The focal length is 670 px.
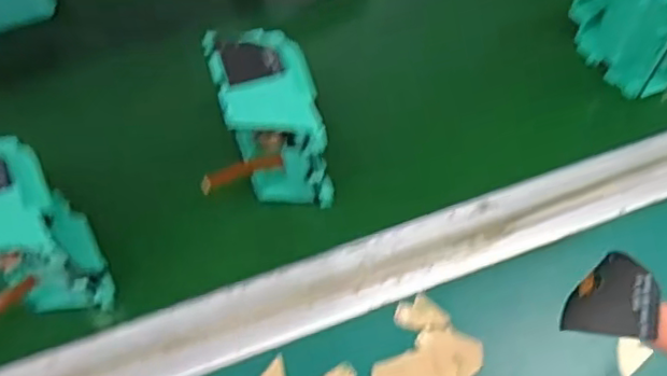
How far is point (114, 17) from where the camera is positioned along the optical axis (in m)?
0.445

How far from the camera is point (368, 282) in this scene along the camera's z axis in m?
0.343

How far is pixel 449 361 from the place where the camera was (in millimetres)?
318

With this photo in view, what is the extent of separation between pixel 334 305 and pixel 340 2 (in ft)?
0.722

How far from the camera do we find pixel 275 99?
317mm

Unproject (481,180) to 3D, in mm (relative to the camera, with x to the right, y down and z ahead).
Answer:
(106, -4, 466)

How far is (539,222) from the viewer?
1.163 ft

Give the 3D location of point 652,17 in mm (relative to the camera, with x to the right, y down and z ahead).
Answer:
(170, -89, 349)

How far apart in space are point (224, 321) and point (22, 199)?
4.19 inches

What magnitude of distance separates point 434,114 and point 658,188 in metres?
0.162

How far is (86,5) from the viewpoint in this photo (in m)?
0.445

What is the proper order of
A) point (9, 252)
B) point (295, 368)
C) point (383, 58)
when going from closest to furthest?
point (9, 252), point (295, 368), point (383, 58)

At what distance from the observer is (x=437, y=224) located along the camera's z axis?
0.357m

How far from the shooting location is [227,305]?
0.341m

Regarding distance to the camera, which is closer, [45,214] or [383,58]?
[45,214]

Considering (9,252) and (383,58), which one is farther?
(383,58)

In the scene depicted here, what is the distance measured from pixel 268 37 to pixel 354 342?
0.156 m

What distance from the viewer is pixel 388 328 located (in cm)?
33.1

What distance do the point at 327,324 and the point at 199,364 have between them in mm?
65

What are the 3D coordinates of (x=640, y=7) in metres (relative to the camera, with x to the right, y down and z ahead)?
(0.165, -0.095, 0.352)

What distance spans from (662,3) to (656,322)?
0.691 feet

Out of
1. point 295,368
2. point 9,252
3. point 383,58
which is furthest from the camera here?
point 383,58
